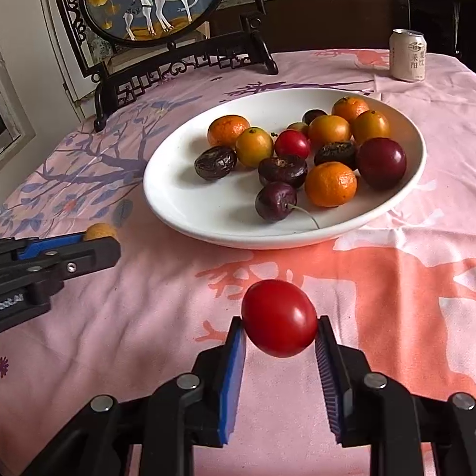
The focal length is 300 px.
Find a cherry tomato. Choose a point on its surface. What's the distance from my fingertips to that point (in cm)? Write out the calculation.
Where the fingertips would meet: at (285, 332), depth ~ 12.9 cm
Cherry tomato: at (280, 317), depth ~ 10.6 cm
Forward = object depth - fingertip depth = 10.6 - 12.9 = -2.3 cm
Right of the fingertips ~ -0.2 cm
Down from the fingertips ~ -1.2 cm
Distance = sqrt(forward**2 + right**2 + down**2) = sqrt((-2.3)**2 + (-0.2)**2 + (-1.2)**2) = 2.6 cm
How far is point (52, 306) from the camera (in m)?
0.20
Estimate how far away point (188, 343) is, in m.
0.17
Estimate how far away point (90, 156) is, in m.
0.40
